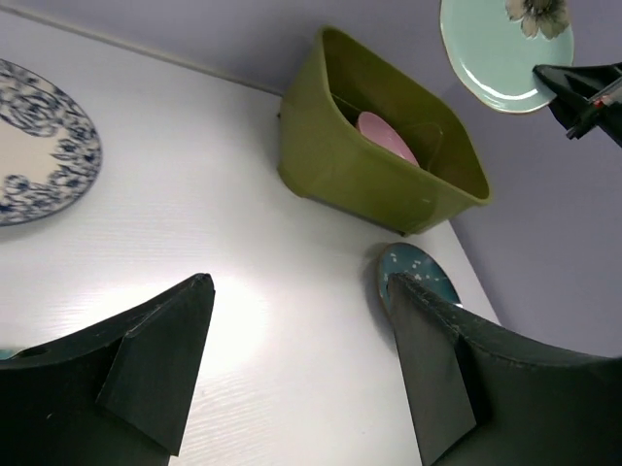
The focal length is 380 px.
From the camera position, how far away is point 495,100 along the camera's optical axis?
0.454 metres

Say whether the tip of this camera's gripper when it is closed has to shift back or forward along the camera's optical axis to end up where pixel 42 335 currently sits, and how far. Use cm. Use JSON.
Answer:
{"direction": "forward", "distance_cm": 17.8}

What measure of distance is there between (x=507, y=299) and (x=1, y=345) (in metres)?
0.852

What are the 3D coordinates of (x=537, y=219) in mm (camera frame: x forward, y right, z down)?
(776, 461, -39)

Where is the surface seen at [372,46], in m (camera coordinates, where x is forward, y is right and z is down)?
(0.737, 0.115, -0.376)

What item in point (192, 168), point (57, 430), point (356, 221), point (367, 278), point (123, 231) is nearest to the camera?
point (57, 430)

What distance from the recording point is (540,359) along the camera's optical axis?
0.062 metres

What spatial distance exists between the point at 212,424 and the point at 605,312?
71.1 centimetres

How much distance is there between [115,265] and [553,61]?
0.575 metres

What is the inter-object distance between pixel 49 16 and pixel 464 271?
0.837 m

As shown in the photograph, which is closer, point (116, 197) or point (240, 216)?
point (116, 197)

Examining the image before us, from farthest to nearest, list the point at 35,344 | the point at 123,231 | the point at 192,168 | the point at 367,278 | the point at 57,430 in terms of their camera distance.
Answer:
the point at 367,278, the point at 192,168, the point at 123,231, the point at 35,344, the point at 57,430

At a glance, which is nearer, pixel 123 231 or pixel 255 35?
pixel 123 231

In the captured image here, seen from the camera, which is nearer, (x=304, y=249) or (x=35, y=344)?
(x=35, y=344)

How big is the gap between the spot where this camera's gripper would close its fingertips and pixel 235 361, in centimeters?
30.5

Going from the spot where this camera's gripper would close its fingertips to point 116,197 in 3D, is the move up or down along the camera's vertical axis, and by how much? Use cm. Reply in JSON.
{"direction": "up", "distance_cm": 6.3}

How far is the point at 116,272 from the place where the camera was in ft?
1.281

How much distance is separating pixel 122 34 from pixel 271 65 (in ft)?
0.823

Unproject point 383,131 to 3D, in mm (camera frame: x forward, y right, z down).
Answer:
(739, 136, -208)

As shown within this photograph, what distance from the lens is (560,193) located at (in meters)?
0.743

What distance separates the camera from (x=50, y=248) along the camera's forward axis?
36.5 cm

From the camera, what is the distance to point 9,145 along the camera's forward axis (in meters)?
0.381

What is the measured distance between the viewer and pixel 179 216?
1.539 feet

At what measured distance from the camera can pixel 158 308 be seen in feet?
0.344

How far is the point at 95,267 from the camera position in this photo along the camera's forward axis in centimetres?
38.1

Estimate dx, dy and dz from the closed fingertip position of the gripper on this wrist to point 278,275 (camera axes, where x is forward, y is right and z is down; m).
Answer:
(0.365, -0.042, 0.033)

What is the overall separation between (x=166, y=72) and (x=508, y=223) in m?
0.728
